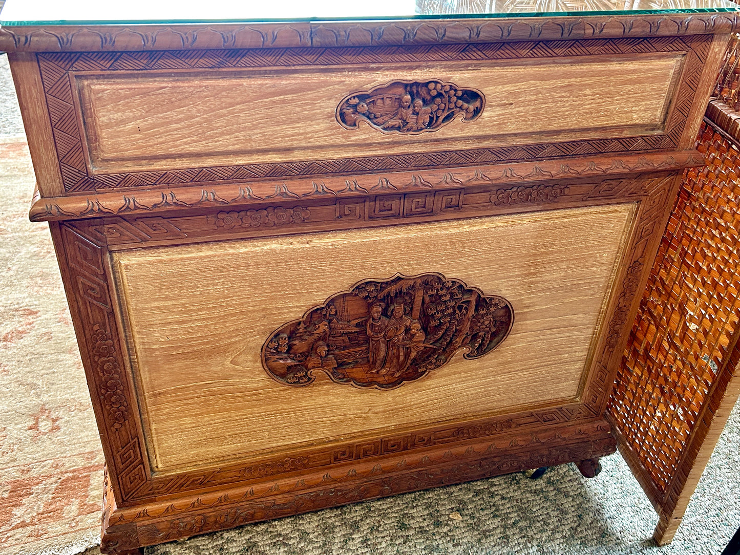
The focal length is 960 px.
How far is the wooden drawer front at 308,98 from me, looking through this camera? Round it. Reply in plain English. Around 1.00 metres.
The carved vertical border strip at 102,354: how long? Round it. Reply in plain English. I'd put the carved vertical border strip at 102,354 at 0.32 metres.
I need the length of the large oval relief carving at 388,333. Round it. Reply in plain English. Probably 0.32 metres.
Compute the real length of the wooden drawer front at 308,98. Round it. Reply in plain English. Somewhere around 0.67 metres.
